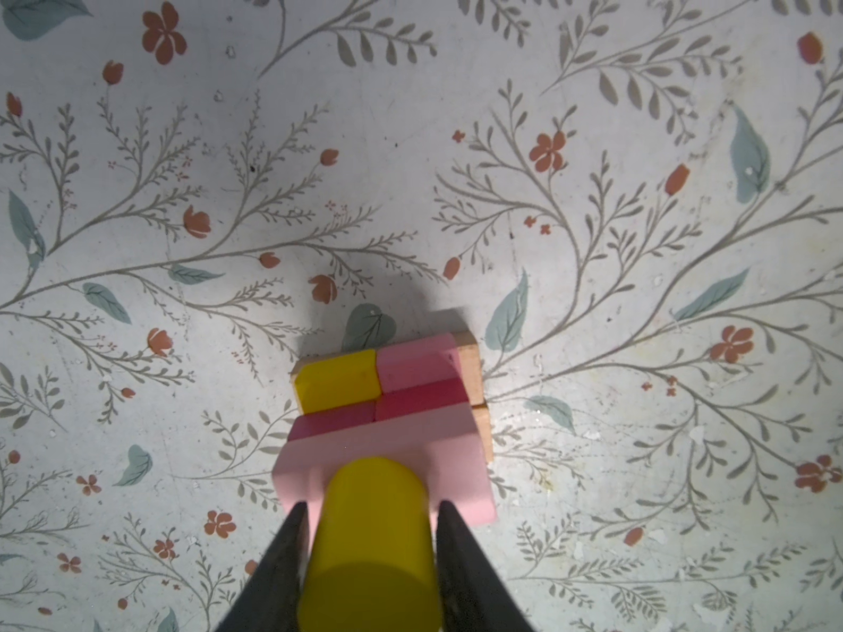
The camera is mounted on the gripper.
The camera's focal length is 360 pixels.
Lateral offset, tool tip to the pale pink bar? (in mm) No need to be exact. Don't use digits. Right: seven millimetres.
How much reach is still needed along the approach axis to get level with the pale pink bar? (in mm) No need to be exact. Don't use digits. Sixteen millimetres.
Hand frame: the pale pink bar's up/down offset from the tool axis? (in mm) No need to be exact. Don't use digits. Up: fourteen millimetres.
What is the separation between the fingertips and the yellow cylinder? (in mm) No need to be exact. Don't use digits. Twenty-four millimetres.
